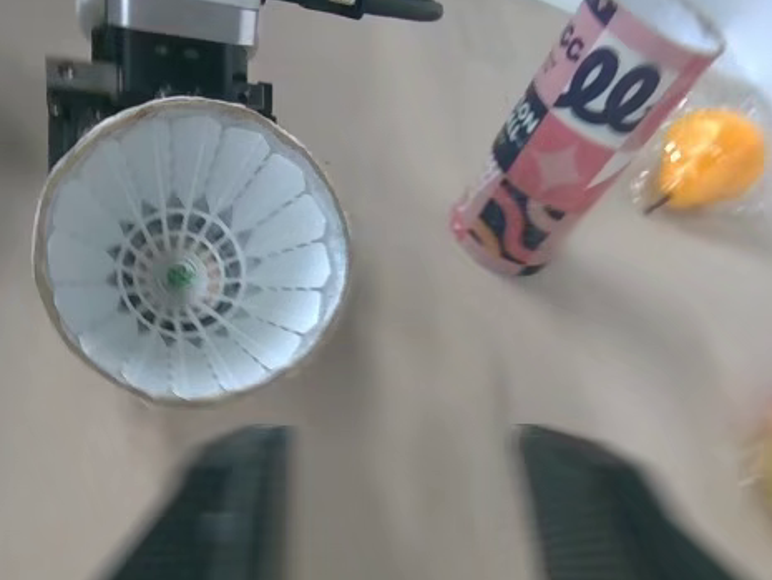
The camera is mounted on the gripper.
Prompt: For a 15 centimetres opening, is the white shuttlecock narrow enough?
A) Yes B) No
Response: A) Yes

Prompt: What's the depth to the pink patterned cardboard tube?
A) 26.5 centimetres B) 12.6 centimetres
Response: A) 26.5 centimetres

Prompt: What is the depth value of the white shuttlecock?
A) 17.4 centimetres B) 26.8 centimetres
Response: A) 17.4 centimetres

